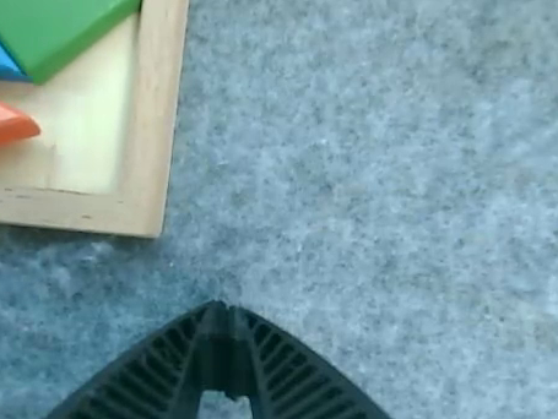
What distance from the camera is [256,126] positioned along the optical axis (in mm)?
142

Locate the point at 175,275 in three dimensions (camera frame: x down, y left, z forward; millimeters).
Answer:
(16, 26, 137)

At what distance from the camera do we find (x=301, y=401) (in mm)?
94

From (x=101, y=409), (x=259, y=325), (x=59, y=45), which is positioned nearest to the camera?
(x=101, y=409)

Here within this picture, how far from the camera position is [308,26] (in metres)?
0.146

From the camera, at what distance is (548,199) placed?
5.46 inches

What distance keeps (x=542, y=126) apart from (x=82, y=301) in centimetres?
12.3

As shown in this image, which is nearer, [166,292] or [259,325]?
[259,325]

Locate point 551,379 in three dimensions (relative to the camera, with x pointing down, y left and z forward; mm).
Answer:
(40, -64, 132)

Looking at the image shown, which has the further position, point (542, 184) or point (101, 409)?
point (542, 184)

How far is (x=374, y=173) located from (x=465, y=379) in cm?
5.4

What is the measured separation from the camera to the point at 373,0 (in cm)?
14.7

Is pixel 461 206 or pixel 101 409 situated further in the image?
pixel 461 206

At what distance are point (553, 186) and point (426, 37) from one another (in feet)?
0.162

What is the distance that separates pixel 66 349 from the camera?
13.4 cm

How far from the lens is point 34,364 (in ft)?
0.438

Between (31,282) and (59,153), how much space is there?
33mm

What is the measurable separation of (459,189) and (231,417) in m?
0.079

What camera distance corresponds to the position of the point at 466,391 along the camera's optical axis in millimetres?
132

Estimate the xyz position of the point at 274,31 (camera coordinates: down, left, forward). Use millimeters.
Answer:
(-47, 1, 146)

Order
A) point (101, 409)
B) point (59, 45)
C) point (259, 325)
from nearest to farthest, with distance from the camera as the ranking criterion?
point (101, 409) → point (259, 325) → point (59, 45)

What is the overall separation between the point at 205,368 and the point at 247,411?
0.089ft

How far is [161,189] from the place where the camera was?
0.135 meters
